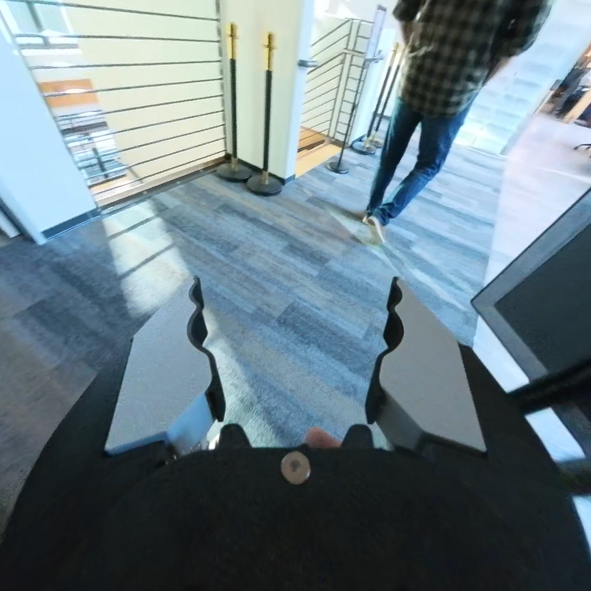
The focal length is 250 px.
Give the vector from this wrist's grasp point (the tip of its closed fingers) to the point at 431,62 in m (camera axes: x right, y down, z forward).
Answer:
(0.694, -1.173, 1.110)

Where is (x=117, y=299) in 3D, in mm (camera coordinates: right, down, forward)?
(-950, 22, 1322)

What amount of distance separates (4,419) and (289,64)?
249.3cm

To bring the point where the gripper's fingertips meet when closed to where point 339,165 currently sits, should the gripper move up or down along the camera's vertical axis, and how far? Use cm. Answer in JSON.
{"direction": "up", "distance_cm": 141.6}

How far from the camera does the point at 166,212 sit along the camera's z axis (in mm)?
1856

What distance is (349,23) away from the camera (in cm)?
248.6

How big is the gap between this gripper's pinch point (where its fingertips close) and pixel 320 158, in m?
3.159

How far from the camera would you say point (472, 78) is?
4.099ft

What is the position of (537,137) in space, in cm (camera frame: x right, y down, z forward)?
(483.2, -316.5, 495.5)

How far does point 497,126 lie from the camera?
3.688m

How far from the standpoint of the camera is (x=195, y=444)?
0.228ft

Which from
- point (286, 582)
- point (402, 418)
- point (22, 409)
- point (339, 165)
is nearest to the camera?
point (286, 582)

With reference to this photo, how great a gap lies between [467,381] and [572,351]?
9.97 inches

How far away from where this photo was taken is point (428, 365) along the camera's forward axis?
0.076 meters

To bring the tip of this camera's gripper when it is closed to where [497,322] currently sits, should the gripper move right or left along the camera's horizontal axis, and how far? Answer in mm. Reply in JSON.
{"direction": "right", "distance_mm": 239}

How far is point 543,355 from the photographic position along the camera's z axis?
248mm

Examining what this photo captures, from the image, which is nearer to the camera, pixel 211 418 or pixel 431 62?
pixel 211 418

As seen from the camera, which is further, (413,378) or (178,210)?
(178,210)

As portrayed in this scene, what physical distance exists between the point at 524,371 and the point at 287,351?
3.479 feet

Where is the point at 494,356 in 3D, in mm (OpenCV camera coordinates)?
(1131, 348, 1411)

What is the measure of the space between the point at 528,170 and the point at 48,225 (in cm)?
545.1

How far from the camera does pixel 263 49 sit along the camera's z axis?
177.9cm

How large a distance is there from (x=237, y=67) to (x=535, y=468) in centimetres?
267.5

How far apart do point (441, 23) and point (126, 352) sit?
183.6cm

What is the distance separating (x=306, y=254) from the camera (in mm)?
1775

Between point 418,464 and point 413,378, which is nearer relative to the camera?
point 418,464

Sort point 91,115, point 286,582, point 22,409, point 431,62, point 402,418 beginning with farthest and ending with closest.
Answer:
point 91,115 > point 431,62 > point 22,409 > point 402,418 > point 286,582
